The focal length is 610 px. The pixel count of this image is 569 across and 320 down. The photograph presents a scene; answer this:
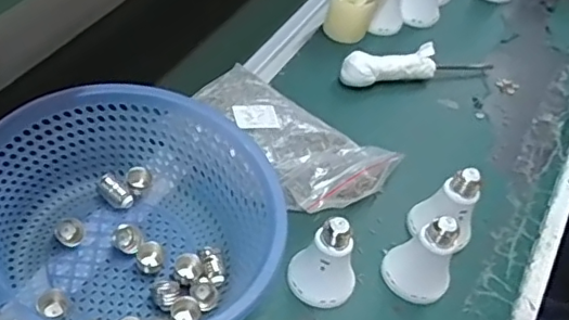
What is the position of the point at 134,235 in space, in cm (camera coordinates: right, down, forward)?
(-14.8, 7.5, 58.0)

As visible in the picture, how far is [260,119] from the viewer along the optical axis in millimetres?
694

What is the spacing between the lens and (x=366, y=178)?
2.321ft

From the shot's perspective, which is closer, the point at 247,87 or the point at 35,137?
the point at 35,137

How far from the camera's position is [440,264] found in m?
0.620

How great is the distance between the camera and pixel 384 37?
3.091 feet

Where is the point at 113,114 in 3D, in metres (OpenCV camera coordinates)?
(-0.172, -0.046, 0.594)

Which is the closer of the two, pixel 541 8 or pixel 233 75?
pixel 233 75

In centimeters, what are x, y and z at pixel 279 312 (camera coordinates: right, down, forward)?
(-0.6, 14.5, 56.8)

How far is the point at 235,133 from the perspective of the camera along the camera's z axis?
0.581m

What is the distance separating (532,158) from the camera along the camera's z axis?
0.795m

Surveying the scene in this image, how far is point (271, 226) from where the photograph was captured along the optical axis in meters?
0.524

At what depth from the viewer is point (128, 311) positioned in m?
0.538

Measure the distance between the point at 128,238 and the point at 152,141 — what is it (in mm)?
105

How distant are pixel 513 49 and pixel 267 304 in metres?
0.592

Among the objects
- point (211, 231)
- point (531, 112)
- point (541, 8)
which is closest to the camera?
point (211, 231)

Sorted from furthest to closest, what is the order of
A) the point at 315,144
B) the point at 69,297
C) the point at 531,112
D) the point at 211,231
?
the point at 531,112
the point at 315,144
the point at 211,231
the point at 69,297

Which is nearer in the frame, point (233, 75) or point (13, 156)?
point (13, 156)

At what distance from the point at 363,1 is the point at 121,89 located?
426mm

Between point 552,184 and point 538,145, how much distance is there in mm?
68

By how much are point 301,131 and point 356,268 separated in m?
0.175

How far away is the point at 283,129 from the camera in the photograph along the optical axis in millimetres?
699

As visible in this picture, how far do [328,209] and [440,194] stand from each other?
0.111 meters
